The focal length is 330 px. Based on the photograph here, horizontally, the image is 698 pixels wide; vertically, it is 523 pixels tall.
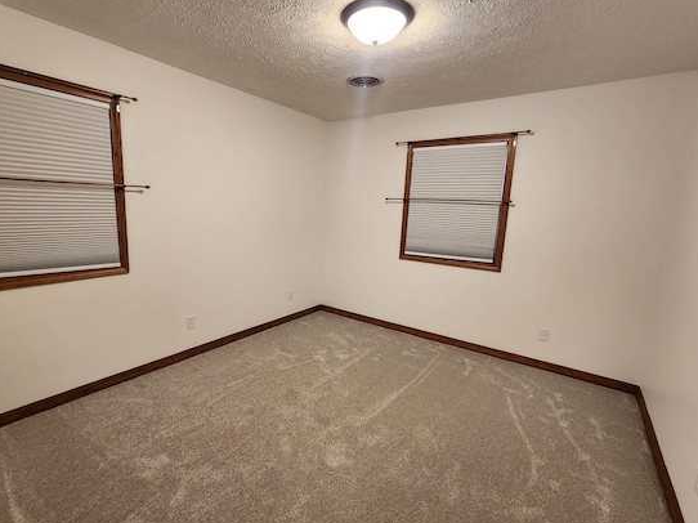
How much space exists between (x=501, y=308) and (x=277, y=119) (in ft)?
9.94

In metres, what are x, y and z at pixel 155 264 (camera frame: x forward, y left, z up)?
(2.64, 1.62, -0.03)

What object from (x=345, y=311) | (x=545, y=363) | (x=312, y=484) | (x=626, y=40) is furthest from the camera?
(x=345, y=311)

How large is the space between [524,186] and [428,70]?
54.4 inches

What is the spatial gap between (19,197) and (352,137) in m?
3.23

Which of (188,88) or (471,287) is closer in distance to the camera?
(188,88)

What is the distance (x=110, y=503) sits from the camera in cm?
149

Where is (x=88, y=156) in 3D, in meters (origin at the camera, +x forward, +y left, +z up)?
(2.16, 1.81, 0.73)

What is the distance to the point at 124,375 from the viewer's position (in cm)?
250

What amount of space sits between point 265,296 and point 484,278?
92.6 inches

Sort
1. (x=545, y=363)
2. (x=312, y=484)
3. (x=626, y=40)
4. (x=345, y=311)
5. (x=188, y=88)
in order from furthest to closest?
(x=345, y=311), (x=545, y=363), (x=188, y=88), (x=626, y=40), (x=312, y=484)

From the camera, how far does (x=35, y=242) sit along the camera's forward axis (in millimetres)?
1993

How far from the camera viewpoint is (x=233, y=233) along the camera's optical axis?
3280 millimetres

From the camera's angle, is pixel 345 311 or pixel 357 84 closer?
pixel 357 84

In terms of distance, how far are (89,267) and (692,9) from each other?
12.5 feet

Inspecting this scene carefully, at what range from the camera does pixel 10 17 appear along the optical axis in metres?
1.77

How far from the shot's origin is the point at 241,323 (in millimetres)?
3505

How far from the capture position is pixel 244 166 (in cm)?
327

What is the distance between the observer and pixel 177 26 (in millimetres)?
1963

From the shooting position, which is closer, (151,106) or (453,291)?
(151,106)

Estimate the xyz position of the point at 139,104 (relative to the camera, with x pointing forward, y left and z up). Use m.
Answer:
(2.39, 1.59, 1.18)

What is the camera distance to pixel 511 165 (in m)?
3.18

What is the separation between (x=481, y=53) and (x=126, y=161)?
2.63 m
